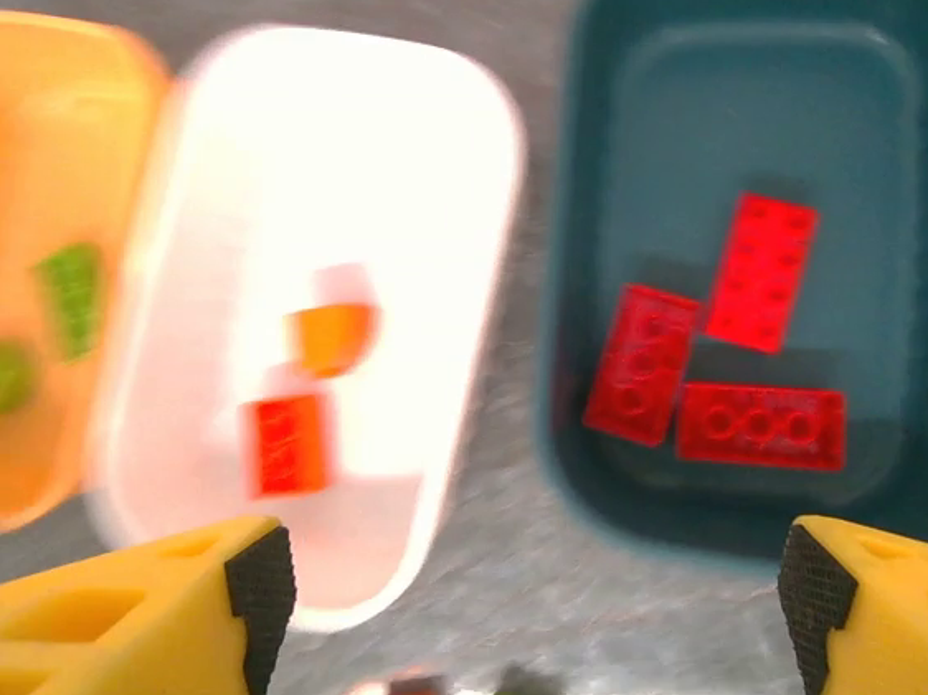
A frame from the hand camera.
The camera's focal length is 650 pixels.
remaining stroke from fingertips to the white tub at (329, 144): 279 mm
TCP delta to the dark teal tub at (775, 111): 112 mm right / 22 mm up / 238 mm forward
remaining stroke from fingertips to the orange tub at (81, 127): 320 mm
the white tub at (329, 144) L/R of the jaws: left
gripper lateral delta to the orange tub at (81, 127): 270 mm left
